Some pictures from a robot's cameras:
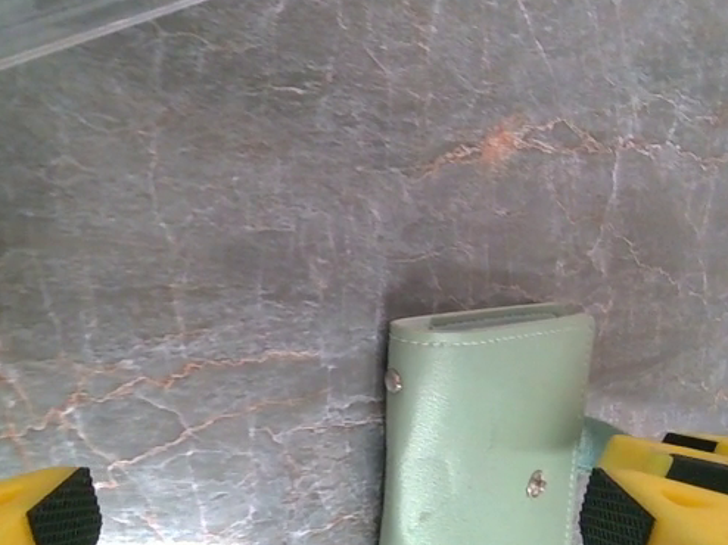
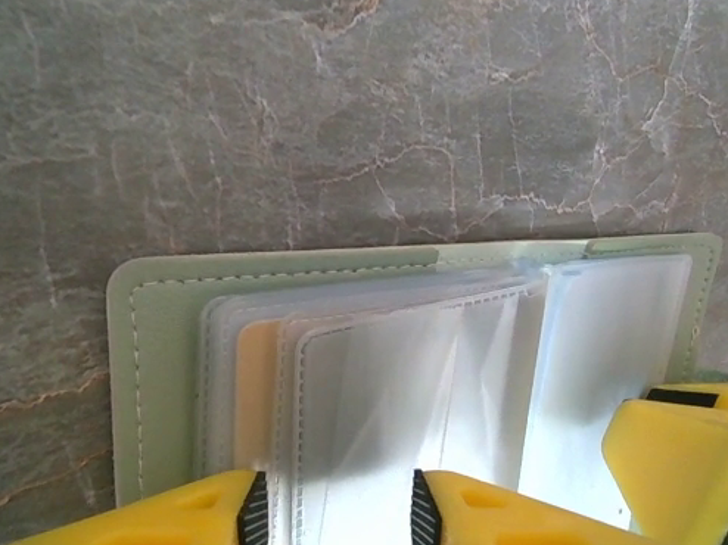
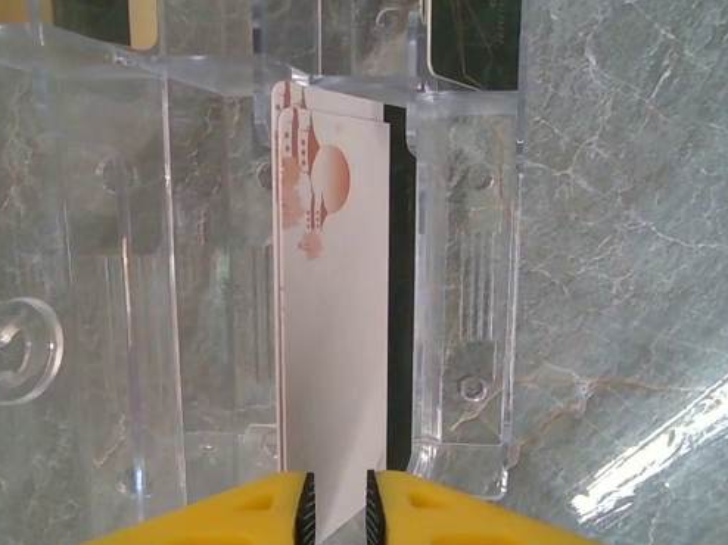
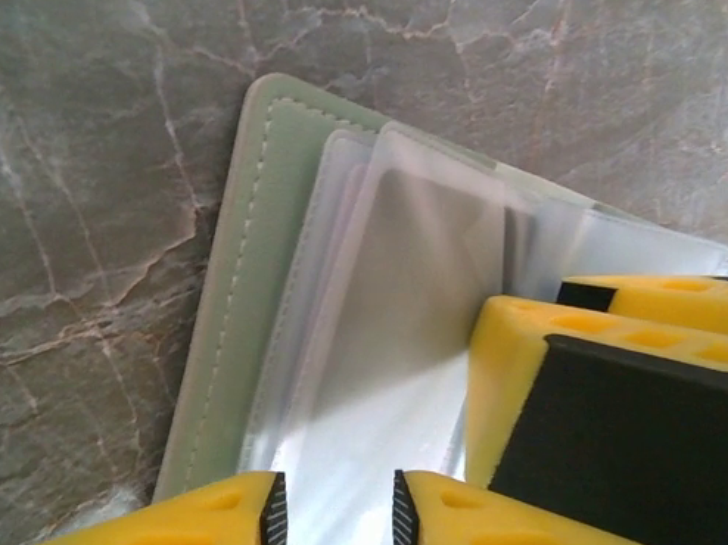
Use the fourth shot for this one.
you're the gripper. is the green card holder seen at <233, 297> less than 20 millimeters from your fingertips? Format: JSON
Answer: {"value": false}
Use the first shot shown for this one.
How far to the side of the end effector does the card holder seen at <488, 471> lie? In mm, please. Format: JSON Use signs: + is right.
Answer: {"right_mm": 44}
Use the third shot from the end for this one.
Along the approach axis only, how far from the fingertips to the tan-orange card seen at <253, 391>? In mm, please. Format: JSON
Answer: {"value_mm": 7}
